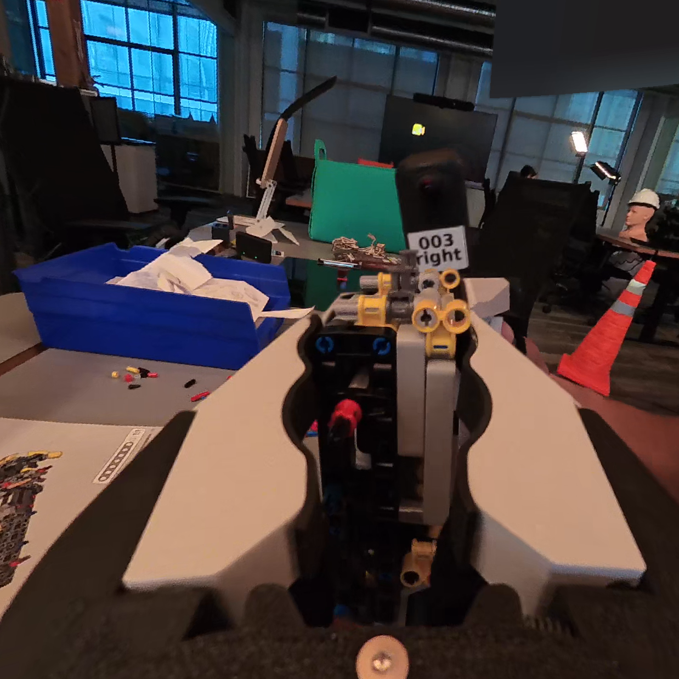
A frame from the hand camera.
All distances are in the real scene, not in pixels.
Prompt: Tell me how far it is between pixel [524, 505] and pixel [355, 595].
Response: 9.7 centimetres

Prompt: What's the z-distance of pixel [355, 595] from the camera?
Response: 14.2 centimetres

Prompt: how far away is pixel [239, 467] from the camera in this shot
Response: 8.1 centimetres

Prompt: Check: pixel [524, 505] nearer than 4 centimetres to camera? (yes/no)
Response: no

